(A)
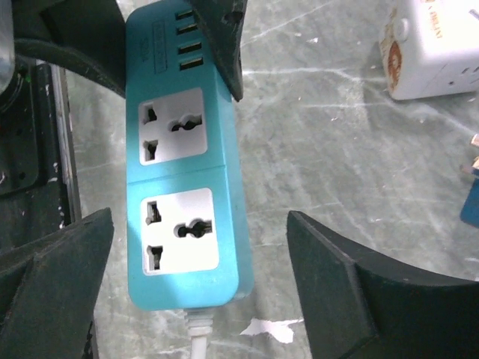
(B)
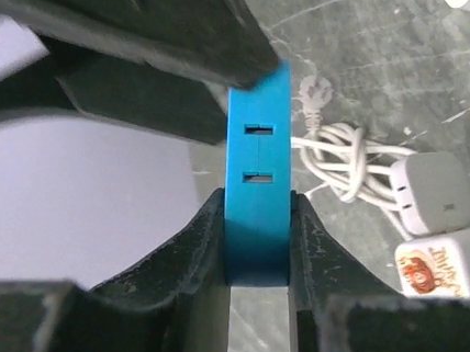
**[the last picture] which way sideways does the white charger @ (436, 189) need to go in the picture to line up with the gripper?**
left

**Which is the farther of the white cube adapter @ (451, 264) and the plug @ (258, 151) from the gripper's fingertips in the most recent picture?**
the white cube adapter

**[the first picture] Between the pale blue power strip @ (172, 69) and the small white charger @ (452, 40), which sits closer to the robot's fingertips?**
the pale blue power strip

